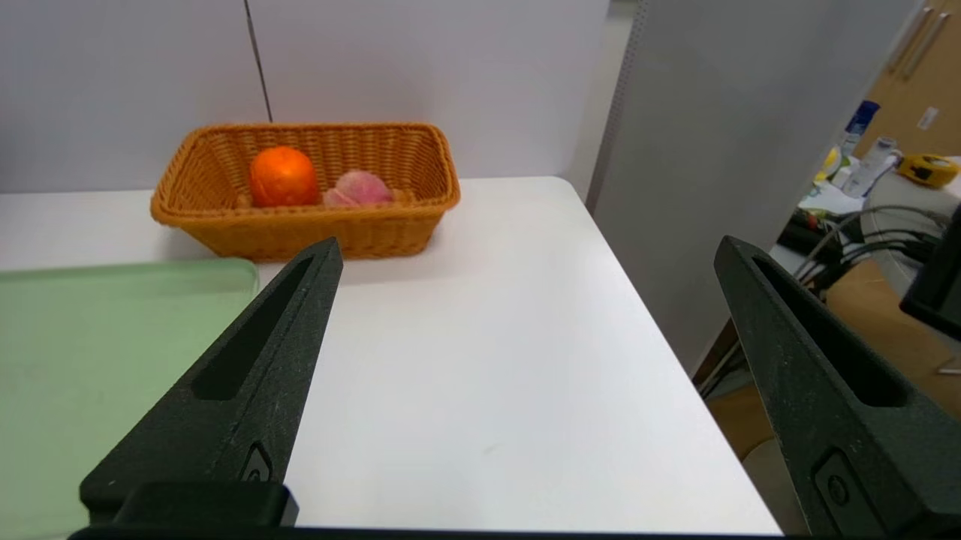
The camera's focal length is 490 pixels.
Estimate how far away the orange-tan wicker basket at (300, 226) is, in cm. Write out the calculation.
Physical span ≈ 28.7 cm
Edge pixels: (153, 194), (459, 191)
Apparent span = √((459 − 153)² + (194 − 191)²) = 306 px
Distance from the camera = focal length × physical span / apparent span = 490 × 28.7 / 306 = 46.0 cm
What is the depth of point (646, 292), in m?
0.990
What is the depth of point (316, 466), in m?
0.363
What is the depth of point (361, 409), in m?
0.402
